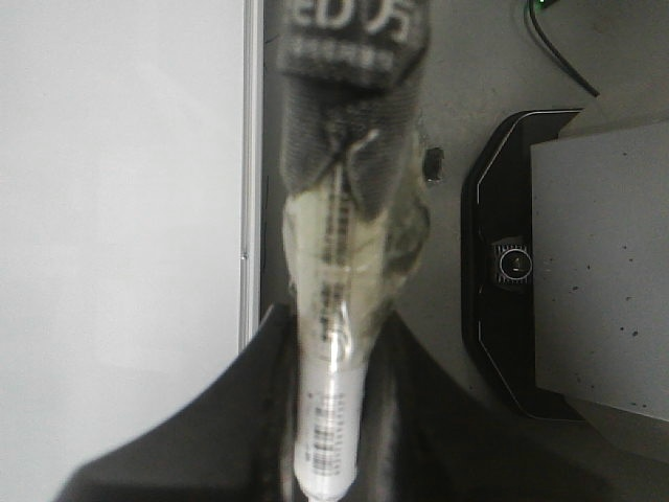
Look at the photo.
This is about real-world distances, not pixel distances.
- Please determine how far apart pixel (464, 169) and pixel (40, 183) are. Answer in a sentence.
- Measured point to point, pixel (464, 169) and pixel (40, 183) are 86.8 cm apart.
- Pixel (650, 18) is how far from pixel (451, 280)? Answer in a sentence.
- The Euclidean distance from pixel (451, 280) to pixel (650, 18) measures 65.3 cm.
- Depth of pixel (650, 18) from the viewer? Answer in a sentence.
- In camera coordinates, pixel (650, 18) has a depth of 102.0 cm.
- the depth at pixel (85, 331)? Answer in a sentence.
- The distance between the lens and pixel (85, 331) is 27.9 cm.
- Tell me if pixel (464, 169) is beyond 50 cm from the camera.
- Yes.
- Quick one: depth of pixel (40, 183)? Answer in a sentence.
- The depth at pixel (40, 183) is 26.3 cm.
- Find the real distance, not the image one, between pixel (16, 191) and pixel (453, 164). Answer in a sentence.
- Between pixel (16, 191) and pixel (453, 164), the distance is 87.3 cm.
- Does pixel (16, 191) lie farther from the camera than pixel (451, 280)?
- No.
